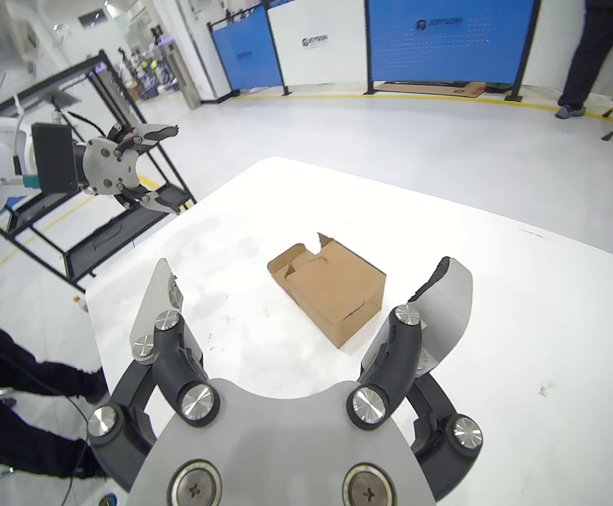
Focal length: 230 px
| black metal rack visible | True. |
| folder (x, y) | Folder not found. |
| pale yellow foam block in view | False. |
